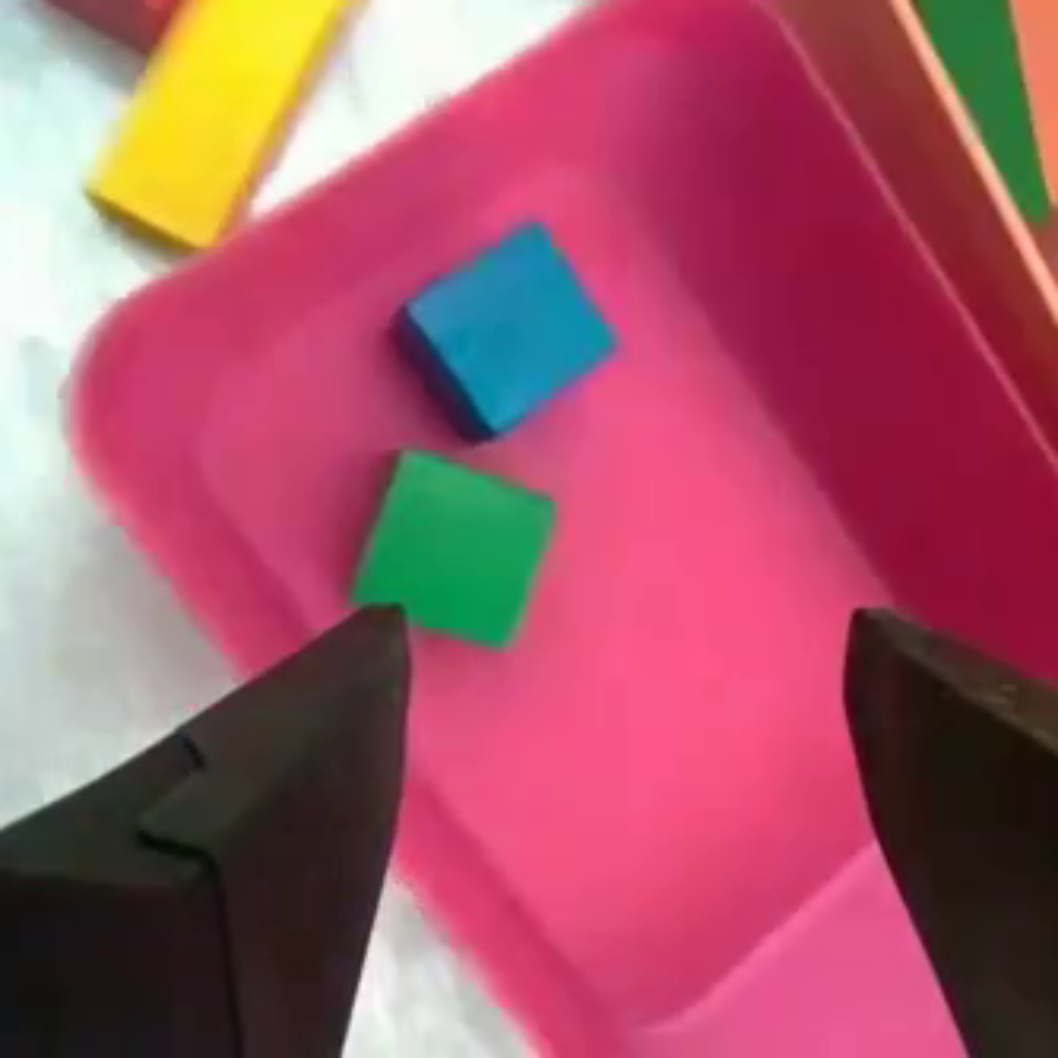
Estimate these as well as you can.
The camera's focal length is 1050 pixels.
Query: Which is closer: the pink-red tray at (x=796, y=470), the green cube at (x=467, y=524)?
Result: green cube
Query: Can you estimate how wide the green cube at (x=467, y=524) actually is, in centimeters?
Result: 3
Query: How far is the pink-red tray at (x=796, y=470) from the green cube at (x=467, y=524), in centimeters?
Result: 9
